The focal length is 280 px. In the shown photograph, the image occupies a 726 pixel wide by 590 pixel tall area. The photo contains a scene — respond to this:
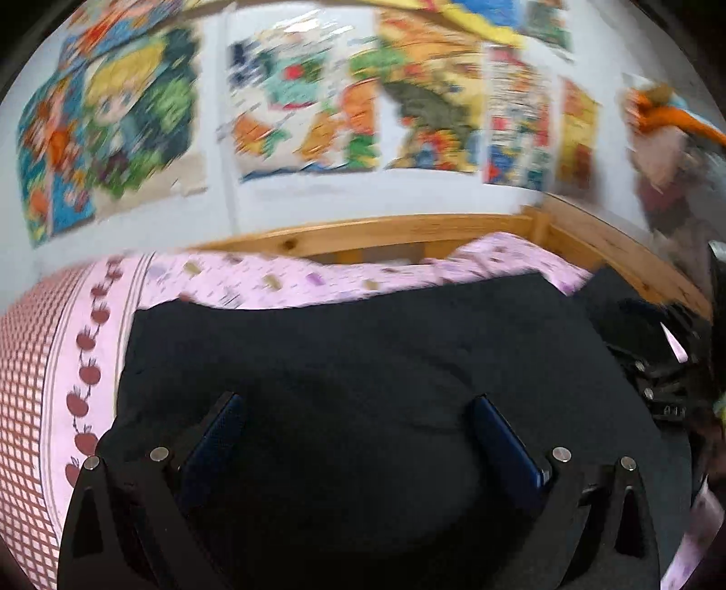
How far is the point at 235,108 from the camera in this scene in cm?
33.7

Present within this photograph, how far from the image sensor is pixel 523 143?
517 mm

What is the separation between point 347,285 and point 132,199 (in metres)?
0.440

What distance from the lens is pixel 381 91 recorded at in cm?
38.8

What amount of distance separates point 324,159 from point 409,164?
17.1 cm

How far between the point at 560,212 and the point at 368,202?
50.2 cm

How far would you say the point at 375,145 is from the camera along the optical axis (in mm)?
453

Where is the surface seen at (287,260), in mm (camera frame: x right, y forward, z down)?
(-79, 302, -60)

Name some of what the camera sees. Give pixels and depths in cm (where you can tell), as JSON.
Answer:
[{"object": "pink bedsheet", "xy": [272, 282], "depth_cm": 26.9}, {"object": "large black garment", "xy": [345, 359]}]

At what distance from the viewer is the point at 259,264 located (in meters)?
0.275

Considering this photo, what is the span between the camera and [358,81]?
1.203 ft

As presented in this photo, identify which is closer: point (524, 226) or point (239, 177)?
point (239, 177)

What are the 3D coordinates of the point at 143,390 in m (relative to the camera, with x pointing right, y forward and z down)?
(-0.118, 0.116, 0.042)

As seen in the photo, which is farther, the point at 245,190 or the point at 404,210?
the point at 404,210

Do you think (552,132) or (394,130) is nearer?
(394,130)

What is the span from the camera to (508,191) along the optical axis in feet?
1.934

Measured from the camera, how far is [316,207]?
19.44 inches

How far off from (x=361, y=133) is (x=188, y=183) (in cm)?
32.3
